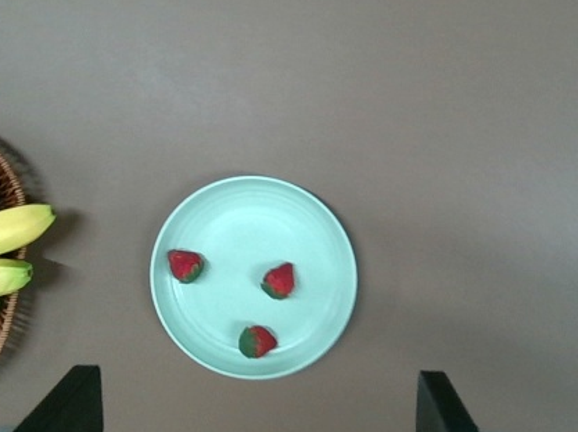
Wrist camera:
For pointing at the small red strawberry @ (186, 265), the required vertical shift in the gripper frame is down.
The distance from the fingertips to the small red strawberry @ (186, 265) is 0.367 m.
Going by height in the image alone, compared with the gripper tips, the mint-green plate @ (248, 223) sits higher.
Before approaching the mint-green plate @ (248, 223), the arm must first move 0.035 m to the left and 0.004 m up.
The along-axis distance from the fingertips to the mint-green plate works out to 0.374 m.
